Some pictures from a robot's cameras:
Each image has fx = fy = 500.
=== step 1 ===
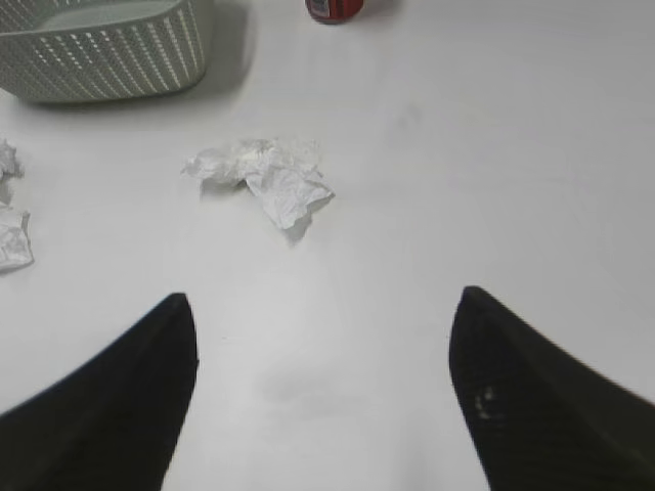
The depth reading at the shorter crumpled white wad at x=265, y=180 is 37.3 cm.
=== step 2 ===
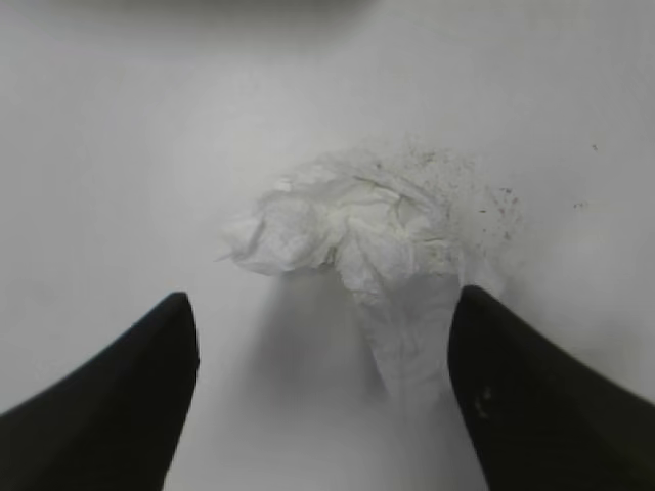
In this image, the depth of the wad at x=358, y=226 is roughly 17.0 cm.
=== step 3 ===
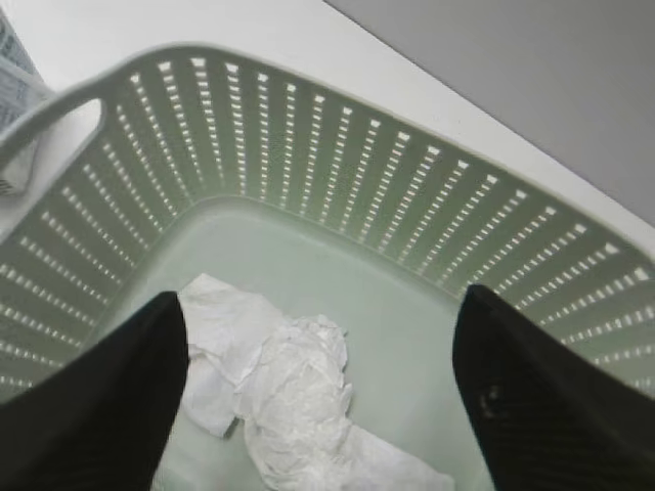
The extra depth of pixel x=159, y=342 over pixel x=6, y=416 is 3.1 cm.
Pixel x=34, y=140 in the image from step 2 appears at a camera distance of 18.7 cm.
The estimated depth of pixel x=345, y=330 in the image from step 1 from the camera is 33.4 cm.
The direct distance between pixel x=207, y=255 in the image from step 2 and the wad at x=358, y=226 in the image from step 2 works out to 6.1 cm.
